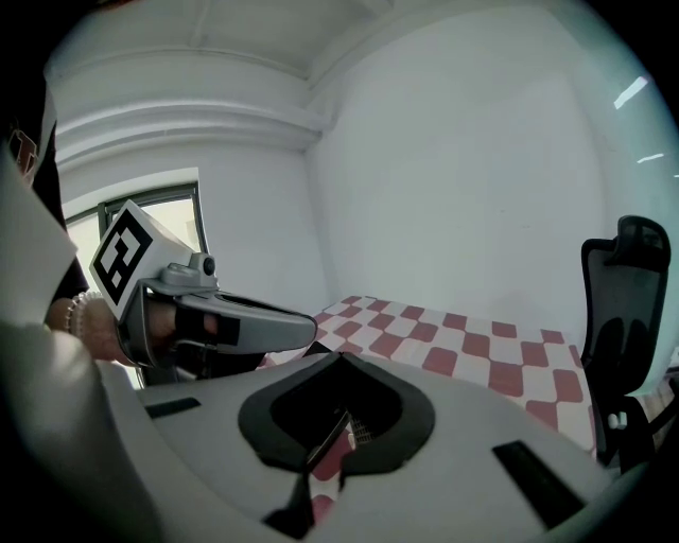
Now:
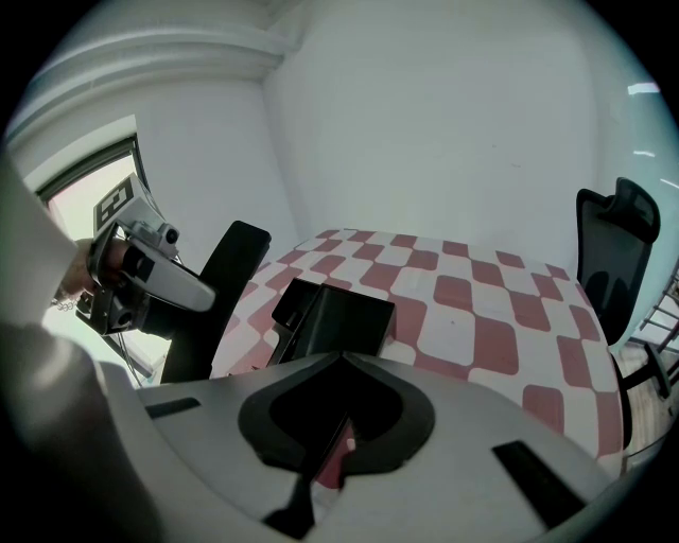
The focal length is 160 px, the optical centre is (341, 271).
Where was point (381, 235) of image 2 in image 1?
[394, 306]
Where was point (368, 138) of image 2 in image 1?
[391, 211]
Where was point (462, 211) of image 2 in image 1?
[477, 275]
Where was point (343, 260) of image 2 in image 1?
[359, 327]
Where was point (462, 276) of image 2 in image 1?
[452, 348]
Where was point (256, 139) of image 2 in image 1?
[297, 204]
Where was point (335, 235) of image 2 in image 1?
[357, 302]
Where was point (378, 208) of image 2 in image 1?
[400, 272]
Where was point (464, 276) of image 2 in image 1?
[454, 348]
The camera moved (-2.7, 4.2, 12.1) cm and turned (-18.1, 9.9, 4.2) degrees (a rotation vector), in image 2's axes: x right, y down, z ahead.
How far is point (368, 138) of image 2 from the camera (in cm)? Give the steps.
In image 1: (391, 211)
Lens distortion: too large to triangulate
Depth by eye: about 78.3 cm
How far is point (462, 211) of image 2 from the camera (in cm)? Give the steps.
In image 1: (477, 275)
Lens distortion: too large to triangulate
Depth by eye: about 73.5 cm
